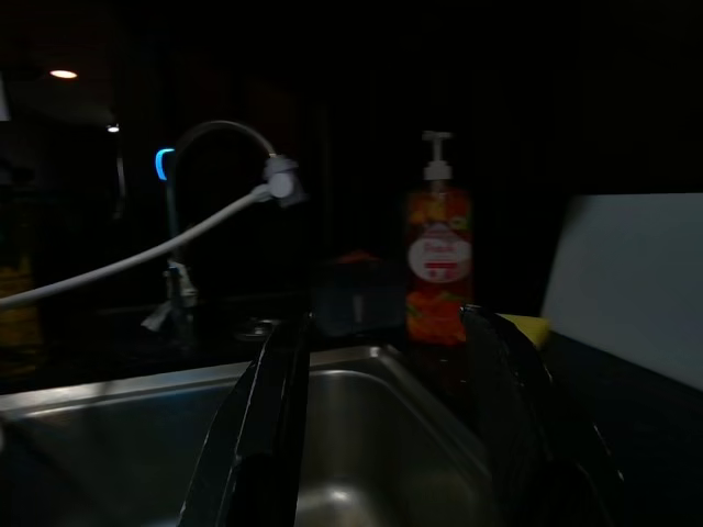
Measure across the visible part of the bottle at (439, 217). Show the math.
Actual span: about 28.4 cm
Edge pixels: (439, 132), (439, 344)
Span in pixels = 344 - 132 = 212 px
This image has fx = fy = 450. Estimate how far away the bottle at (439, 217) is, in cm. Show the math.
Distance from the camera = focal length * actual span / span in pixels = 450 * 28.4 / 212 = 60.3 cm
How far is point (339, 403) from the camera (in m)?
0.621
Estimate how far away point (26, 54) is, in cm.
59.6
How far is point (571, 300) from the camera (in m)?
0.619
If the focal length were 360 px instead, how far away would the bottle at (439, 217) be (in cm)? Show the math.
Distance from the camera = focal length * actual span / span in pixels = 360 * 28.4 / 212 = 48.2 cm
